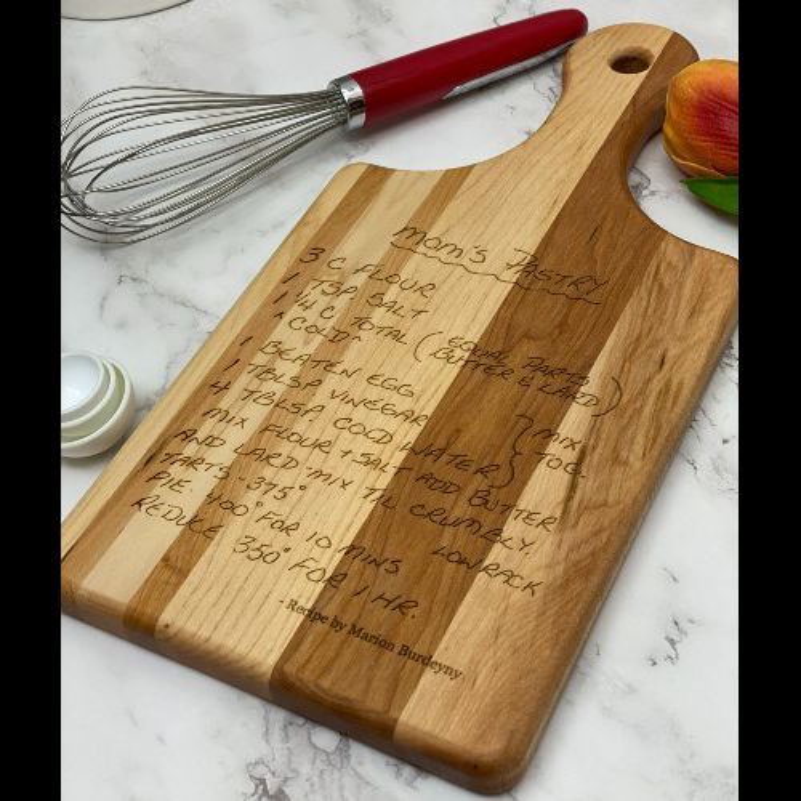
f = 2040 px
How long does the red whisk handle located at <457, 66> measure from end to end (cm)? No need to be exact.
12 centimetres
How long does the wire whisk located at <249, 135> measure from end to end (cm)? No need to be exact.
26 centimetres
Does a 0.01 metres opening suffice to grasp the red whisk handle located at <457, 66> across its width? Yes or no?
no
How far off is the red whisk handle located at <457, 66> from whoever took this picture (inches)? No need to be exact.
38 inches
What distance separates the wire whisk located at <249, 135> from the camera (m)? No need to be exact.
0.99 metres
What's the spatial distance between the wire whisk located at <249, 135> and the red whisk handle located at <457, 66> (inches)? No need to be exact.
4 inches
